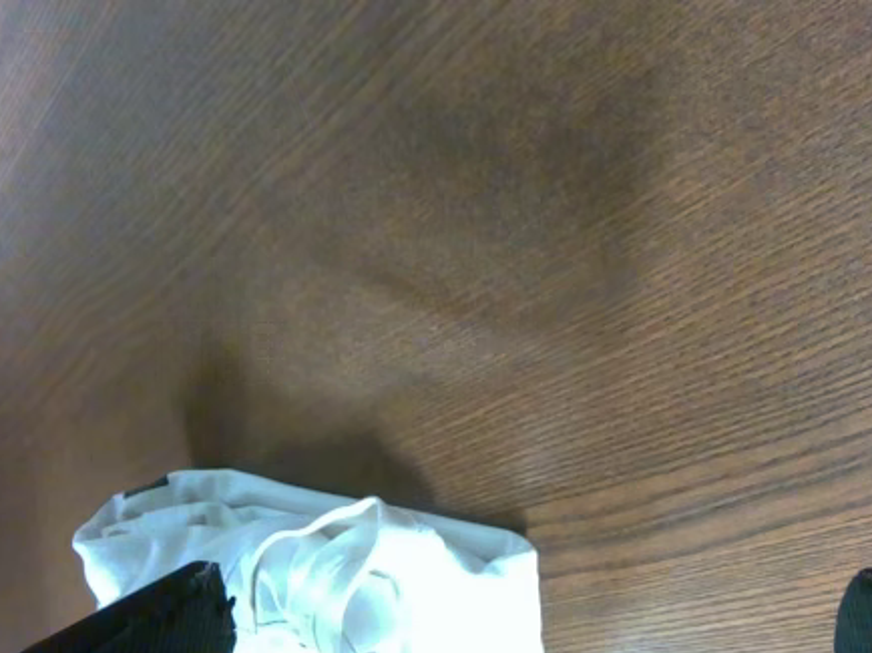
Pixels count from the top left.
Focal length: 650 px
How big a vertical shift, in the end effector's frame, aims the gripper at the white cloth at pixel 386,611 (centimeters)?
down: 9.3
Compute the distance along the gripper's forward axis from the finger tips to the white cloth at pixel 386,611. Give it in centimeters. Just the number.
8.7
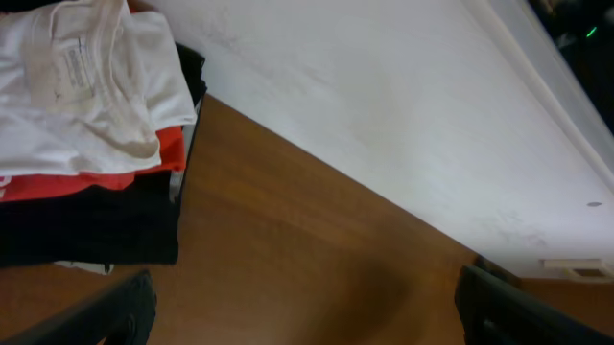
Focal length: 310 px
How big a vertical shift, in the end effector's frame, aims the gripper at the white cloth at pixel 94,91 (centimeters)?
up: 1.4
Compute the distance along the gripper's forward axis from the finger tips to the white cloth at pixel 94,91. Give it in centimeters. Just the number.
22.3
